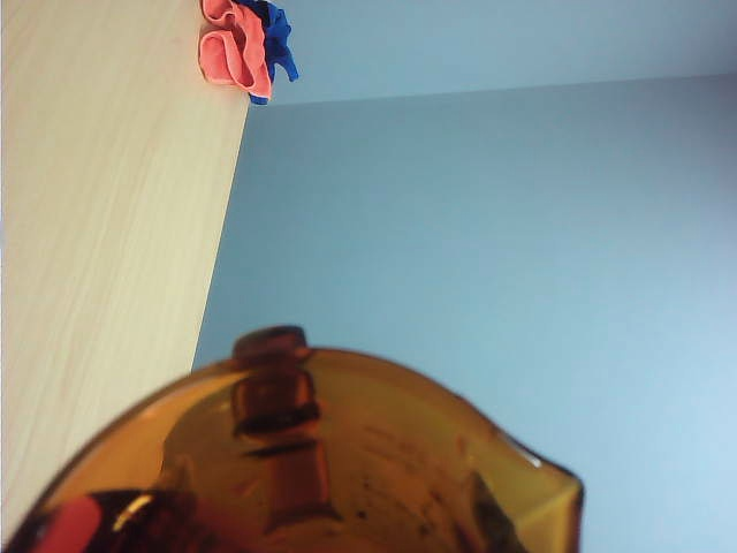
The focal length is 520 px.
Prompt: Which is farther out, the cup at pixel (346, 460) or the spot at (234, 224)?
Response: the spot at (234, 224)

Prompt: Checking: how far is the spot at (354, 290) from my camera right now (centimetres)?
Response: about 187.2 cm

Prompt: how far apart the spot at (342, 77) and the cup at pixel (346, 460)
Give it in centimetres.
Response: about 238.1 cm

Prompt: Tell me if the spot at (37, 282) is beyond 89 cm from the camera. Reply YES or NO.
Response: NO

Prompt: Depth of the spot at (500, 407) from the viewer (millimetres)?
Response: about 1611 mm

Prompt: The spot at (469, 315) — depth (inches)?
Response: about 69.9 in

